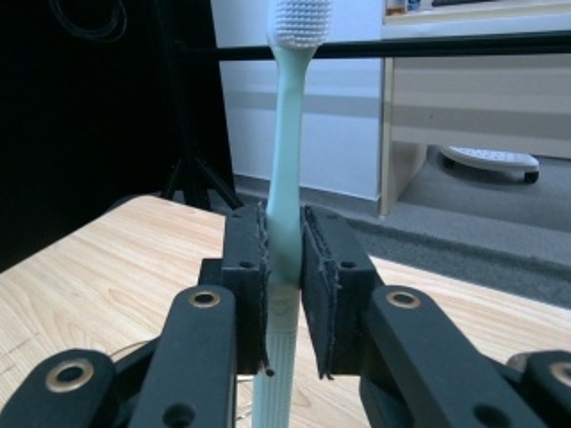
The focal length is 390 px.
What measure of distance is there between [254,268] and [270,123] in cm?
163.5

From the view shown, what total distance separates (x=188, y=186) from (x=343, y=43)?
0.89 m

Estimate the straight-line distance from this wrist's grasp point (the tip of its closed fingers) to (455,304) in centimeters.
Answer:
30.4

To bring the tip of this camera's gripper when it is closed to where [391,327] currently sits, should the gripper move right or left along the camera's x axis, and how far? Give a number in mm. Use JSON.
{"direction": "right", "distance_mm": 19}

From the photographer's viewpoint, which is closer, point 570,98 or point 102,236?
point 102,236

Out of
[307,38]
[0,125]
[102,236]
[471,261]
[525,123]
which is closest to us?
[307,38]

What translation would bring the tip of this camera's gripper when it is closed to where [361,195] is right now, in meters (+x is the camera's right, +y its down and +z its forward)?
(0.304, -0.082, 1.495)

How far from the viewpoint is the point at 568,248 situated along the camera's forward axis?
133.1 centimetres

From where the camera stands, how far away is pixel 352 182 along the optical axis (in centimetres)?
159.9

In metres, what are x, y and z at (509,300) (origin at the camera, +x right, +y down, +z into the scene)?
(0.198, 0.077, 0.364)

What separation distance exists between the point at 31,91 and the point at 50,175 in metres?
0.28

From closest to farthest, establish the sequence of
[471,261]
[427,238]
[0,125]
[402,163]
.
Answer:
[0,125] < [471,261] < [427,238] < [402,163]

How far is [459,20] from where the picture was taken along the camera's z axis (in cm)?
107.2

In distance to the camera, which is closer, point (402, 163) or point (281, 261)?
point (281, 261)

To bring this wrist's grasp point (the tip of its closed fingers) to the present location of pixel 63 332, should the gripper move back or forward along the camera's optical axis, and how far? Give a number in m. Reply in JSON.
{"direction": "forward", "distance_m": 0.254}

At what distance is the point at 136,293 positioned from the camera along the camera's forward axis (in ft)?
1.35

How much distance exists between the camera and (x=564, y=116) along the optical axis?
1.16m

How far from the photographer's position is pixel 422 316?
68 mm

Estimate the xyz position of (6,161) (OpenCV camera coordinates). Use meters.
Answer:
(-0.878, -0.166, 1.136)

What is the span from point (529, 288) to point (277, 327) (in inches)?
51.78

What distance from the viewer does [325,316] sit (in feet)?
0.26

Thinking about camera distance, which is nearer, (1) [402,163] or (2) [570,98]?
(2) [570,98]

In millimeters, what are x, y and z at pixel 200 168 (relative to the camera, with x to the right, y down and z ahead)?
(-365, -195, 1637)

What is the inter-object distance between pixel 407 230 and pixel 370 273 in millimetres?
1478

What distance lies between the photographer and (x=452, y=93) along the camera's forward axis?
1.28 meters

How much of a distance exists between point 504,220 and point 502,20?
748mm

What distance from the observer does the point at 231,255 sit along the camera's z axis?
81 mm
